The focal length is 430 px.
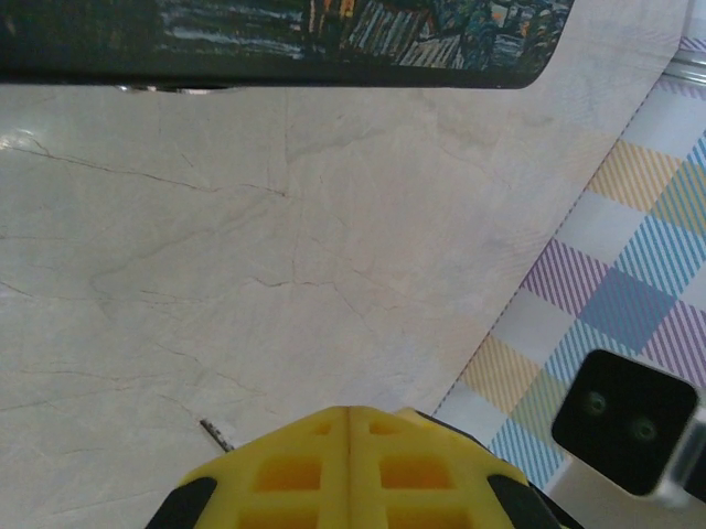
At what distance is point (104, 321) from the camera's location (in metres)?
0.171

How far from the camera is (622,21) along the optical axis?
0.391 metres

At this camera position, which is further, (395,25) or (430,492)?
(395,25)

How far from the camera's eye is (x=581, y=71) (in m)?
0.381

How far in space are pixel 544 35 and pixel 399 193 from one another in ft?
0.494

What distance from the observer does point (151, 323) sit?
0.188 meters

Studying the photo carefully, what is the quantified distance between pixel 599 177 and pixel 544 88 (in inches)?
14.98

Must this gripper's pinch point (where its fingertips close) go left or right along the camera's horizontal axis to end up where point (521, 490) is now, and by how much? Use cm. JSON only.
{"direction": "right", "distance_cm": 2.3}

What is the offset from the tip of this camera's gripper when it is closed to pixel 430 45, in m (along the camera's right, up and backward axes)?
(0.018, 0.084, -0.002)

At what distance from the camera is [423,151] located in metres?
0.268

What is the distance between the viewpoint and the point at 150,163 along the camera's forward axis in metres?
0.152

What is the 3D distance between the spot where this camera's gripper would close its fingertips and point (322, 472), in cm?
2.8

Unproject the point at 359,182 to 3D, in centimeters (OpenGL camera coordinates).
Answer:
(0.7, 4.6, -24.0)

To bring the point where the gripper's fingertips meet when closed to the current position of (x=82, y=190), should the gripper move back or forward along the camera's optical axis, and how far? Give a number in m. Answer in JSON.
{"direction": "forward", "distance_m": 0.048}

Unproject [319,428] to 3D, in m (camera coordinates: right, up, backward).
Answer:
(-0.005, -0.030, -0.080)

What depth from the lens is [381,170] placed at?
248 mm

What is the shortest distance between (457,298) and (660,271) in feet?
1.139

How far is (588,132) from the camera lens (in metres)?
0.484

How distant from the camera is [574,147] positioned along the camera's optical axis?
0.470 m

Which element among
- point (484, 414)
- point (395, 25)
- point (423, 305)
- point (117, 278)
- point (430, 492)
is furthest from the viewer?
point (484, 414)

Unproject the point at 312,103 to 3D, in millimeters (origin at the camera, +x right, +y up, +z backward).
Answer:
(-15, 71, -189)

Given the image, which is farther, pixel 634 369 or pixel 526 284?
pixel 526 284

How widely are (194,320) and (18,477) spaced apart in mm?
94

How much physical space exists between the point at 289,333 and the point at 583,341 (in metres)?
0.515

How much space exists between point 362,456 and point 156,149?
0.129 m

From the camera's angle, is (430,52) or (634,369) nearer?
(430,52)

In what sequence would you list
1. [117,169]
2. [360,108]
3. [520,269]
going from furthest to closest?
1. [520,269]
2. [360,108]
3. [117,169]
